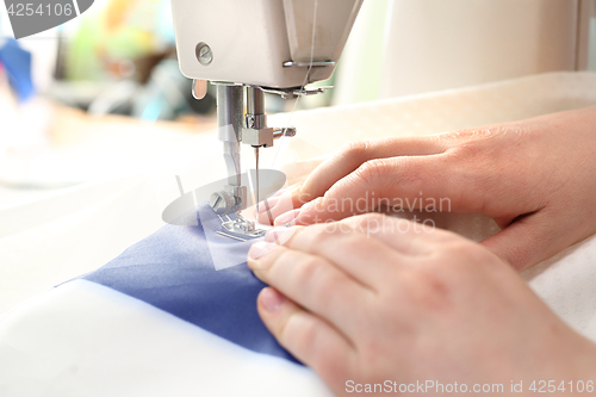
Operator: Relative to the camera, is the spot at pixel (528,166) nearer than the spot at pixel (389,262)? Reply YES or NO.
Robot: NO
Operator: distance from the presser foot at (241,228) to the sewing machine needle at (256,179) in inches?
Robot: Looks like 1.1 inches.
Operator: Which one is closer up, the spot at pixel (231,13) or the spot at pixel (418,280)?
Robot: That's the spot at pixel (418,280).
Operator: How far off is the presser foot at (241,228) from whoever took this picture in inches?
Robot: The presser foot at (241,228) sits about 9.8 inches away.
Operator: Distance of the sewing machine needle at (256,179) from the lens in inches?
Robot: Looks like 10.5 inches.
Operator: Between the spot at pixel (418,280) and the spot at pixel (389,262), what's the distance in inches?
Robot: Roughly 0.4 inches.
